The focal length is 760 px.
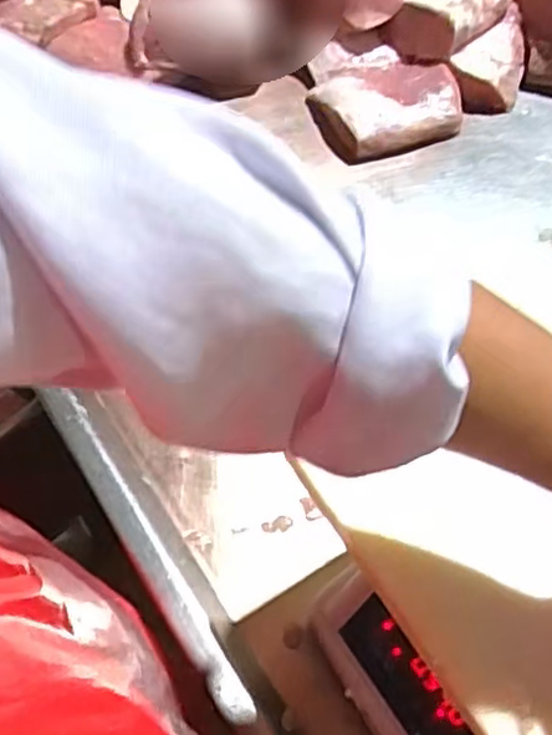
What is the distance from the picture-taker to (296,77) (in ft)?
3.136

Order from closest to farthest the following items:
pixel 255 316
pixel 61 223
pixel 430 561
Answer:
1. pixel 61 223
2. pixel 255 316
3. pixel 430 561

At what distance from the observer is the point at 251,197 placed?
0.860ft

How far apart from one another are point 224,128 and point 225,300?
0.221ft

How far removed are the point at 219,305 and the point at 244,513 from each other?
0.424 meters

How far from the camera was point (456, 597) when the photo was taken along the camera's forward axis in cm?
42.8

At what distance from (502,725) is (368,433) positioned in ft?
0.659

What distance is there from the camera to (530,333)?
1.038ft

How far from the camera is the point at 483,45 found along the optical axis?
92.9cm

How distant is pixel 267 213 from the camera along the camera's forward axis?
265mm

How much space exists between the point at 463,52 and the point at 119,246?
81.6 centimetres

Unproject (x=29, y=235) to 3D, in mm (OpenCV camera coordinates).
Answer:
(-71, -38, 223)

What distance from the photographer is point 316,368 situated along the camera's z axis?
27.9cm

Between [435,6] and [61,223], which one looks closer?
[61,223]

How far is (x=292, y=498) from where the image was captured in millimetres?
657

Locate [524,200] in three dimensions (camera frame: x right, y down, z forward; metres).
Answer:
(0.287, -0.193, 0.859)

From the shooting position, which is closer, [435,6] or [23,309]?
[23,309]

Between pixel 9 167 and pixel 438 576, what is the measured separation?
0.325 m

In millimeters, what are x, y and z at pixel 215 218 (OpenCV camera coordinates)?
(-20, -49, 248)

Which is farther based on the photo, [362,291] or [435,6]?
[435,6]

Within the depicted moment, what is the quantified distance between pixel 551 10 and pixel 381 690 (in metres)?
0.834

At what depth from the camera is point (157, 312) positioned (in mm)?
248

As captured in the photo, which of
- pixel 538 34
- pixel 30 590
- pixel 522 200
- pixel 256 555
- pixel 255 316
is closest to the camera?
pixel 255 316
